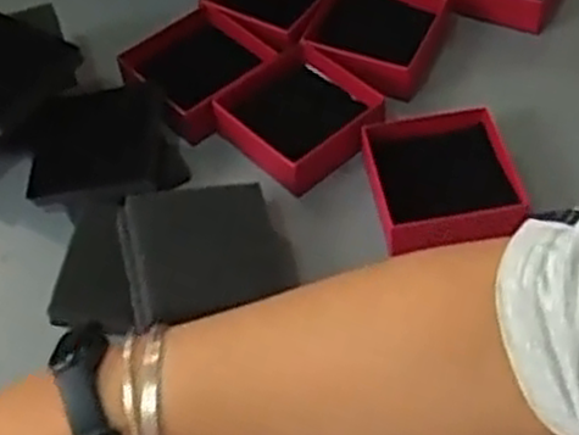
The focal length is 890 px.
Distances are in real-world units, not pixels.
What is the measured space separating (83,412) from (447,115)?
1.084 ft

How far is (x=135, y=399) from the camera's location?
391 millimetres

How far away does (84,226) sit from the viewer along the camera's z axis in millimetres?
571

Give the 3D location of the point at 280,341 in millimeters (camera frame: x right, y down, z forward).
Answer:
(-4, 53, 390)

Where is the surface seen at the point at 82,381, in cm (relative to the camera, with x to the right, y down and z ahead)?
(-8.6, 6.7, 38.0)

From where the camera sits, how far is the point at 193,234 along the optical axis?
0.530 metres

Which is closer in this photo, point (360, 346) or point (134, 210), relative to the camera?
point (360, 346)

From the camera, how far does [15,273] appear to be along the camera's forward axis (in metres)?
0.585

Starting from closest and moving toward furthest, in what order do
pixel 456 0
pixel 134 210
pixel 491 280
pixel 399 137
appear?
pixel 491 280 < pixel 134 210 < pixel 399 137 < pixel 456 0

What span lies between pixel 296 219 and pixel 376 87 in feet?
0.391

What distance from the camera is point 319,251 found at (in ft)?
2.000

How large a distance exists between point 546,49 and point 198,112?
0.274 m

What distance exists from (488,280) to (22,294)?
0.317m

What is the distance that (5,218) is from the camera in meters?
0.618

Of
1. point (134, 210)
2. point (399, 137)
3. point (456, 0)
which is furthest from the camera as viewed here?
point (456, 0)

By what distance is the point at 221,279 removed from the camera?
51.3 centimetres

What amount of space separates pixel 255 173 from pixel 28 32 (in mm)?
191

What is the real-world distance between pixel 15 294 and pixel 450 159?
0.298 metres

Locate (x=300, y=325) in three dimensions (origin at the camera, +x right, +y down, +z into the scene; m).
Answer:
(0.005, 0.046, 0.391)

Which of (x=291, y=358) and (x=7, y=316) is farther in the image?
(x=7, y=316)

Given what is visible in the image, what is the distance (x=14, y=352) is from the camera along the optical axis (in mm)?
553

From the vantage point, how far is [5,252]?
59.5 cm

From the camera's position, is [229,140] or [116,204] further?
[229,140]
